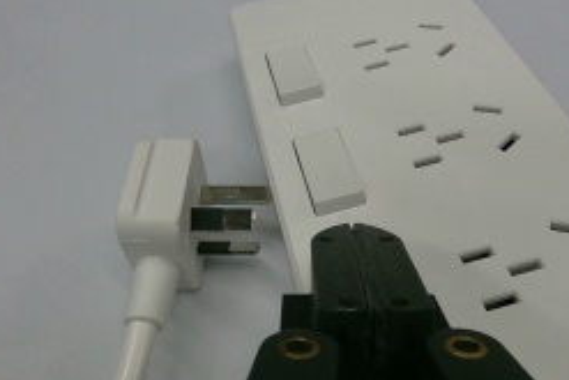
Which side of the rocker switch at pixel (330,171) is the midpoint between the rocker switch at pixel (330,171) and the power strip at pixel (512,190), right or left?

right

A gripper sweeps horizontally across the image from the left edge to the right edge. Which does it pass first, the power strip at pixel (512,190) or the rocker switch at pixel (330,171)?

the rocker switch

